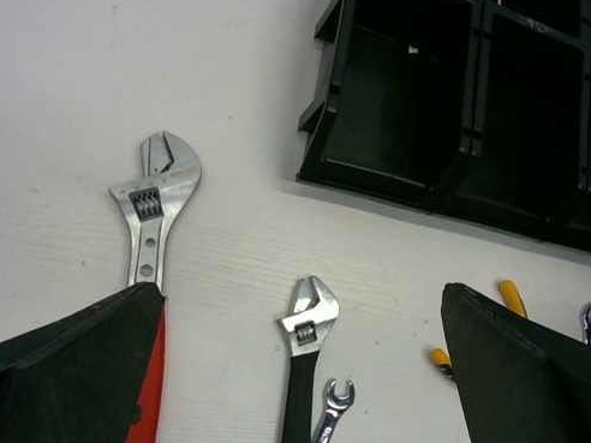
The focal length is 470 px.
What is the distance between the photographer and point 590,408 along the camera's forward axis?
6.6 centimetres

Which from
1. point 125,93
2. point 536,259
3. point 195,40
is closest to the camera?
point 125,93

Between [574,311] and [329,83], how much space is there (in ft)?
1.117

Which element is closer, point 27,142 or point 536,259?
point 27,142

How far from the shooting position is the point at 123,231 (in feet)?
1.132

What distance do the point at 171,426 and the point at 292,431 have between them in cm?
8.7

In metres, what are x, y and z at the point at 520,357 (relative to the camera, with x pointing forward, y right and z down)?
(0.090, 0.045, 0.027)

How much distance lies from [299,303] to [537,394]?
11.32 inches

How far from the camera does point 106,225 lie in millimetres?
342

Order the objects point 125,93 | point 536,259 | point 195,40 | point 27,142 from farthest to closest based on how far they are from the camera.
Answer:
point 536,259, point 195,40, point 125,93, point 27,142

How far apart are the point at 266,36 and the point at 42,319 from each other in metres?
0.285

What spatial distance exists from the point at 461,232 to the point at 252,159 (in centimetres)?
20.5

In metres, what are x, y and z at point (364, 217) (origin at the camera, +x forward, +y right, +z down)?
(0.405, 0.060, -0.003)

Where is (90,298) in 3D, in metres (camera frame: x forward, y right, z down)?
(0.329, -0.142, 0.054)

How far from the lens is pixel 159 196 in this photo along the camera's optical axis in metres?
0.345

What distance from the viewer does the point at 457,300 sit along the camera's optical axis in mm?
131

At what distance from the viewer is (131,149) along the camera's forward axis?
1.178 feet

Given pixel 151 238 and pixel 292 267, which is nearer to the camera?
pixel 151 238

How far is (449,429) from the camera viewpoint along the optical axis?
0.386 metres

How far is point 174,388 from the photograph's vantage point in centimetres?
33.2

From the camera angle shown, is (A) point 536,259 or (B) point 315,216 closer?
(B) point 315,216

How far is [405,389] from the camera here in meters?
0.382

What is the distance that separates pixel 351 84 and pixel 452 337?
330 mm
